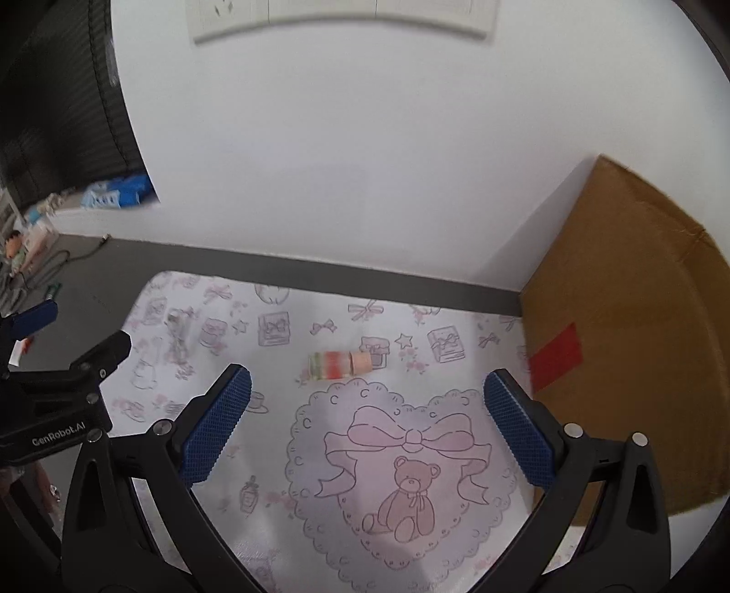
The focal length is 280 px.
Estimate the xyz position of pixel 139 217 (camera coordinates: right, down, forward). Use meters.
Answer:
(-0.366, -0.114, 0.333)

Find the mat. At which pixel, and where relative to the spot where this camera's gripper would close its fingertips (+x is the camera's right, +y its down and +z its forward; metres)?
(283, 456), offset (-0.078, 0.118, 0.088)

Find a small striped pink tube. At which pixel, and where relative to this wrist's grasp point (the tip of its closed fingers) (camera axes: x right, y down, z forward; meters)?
(345,364), offset (-0.022, 0.035, 0.129)

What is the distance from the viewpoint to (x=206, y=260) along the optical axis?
357 mm

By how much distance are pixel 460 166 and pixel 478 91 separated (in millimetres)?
74

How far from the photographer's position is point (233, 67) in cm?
16.9

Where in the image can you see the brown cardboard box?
(630, 329)

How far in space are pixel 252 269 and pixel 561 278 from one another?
0.37 m

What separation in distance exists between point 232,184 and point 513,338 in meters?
0.38

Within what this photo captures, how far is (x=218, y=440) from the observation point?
7.5 centimetres

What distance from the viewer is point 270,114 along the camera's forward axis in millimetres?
209

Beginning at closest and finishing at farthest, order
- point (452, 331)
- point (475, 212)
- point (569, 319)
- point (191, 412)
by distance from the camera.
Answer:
point (191, 412)
point (569, 319)
point (475, 212)
point (452, 331)

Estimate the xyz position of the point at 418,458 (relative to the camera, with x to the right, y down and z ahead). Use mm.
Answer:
(47, 157, 223)

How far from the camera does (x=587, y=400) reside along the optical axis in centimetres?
16.6

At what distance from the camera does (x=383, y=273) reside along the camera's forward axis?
35.5 centimetres

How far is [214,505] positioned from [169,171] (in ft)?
1.23

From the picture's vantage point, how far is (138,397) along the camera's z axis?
227 millimetres

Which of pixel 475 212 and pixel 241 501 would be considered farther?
pixel 475 212

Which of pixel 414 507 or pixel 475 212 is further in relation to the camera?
pixel 475 212

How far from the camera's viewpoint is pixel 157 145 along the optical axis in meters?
0.23
